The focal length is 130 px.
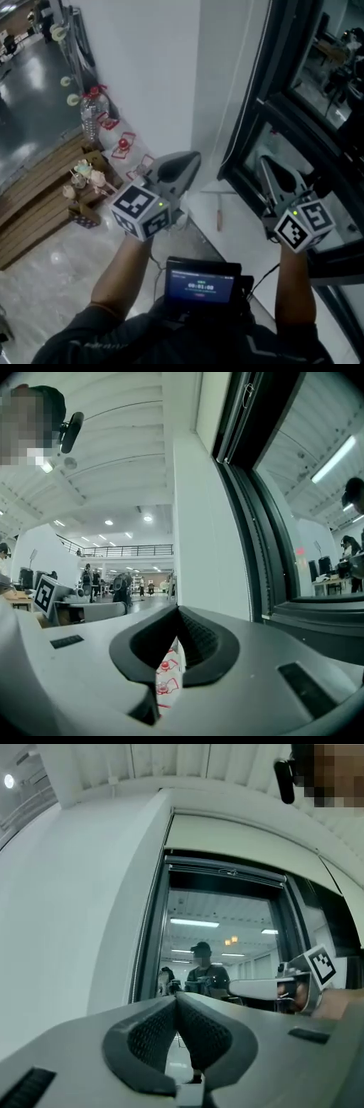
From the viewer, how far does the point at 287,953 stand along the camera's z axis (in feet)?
2.117

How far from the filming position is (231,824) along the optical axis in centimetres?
88.6

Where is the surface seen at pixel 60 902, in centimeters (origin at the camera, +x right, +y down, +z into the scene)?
(-30.3, -6.5, 24.3)

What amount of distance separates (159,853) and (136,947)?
1.806ft

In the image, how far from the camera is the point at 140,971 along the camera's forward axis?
0.436 metres

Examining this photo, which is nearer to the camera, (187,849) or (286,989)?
(286,989)

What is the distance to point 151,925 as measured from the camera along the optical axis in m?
0.536

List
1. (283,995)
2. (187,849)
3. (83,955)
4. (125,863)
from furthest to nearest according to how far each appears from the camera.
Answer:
1. (187,849)
2. (125,863)
3. (83,955)
4. (283,995)

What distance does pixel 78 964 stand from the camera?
0.672 ft

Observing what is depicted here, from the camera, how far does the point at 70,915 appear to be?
23.5 centimetres

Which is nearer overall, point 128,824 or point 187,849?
point 128,824

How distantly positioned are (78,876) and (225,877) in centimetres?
70.9

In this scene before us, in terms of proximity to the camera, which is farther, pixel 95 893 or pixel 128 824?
pixel 128 824

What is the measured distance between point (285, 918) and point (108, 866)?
3.120 ft

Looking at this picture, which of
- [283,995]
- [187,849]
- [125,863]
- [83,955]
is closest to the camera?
[283,995]

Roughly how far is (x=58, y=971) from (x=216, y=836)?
1032mm

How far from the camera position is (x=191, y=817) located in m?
0.889

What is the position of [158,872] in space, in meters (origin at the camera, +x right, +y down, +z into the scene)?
(-0.120, -0.277, 0.629)

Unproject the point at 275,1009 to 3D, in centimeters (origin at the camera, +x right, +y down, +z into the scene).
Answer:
(17.0, 14.5, 17.3)

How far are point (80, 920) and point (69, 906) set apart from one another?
2.31 inches

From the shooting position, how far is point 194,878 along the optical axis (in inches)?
29.04

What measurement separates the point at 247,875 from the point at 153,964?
29.06 inches

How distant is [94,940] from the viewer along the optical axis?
0.231 meters
